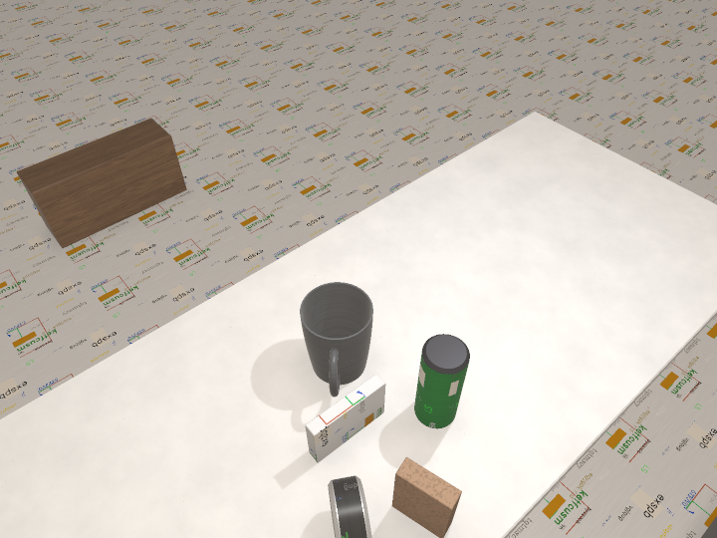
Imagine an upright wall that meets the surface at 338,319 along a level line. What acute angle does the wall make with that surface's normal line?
85 deg

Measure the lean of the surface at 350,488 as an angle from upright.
64 deg

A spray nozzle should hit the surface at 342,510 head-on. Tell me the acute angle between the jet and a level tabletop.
85 deg

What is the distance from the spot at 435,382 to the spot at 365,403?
9 centimeters

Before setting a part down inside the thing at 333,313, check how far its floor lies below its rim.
11 centimeters

